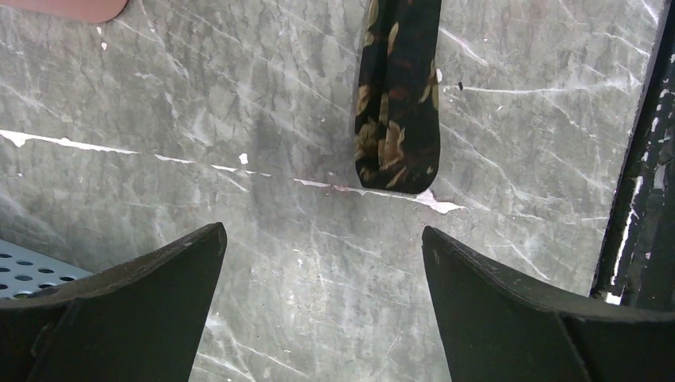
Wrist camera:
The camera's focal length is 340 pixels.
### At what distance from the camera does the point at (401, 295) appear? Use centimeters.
24.4 centimeters.

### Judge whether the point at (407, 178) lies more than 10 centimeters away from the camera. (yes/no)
Yes.

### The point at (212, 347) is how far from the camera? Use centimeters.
25.3 centimeters.

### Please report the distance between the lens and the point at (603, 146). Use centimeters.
22.9 centimeters.

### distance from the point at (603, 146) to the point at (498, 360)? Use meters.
0.218 meters.

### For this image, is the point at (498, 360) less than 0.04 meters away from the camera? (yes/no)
No.

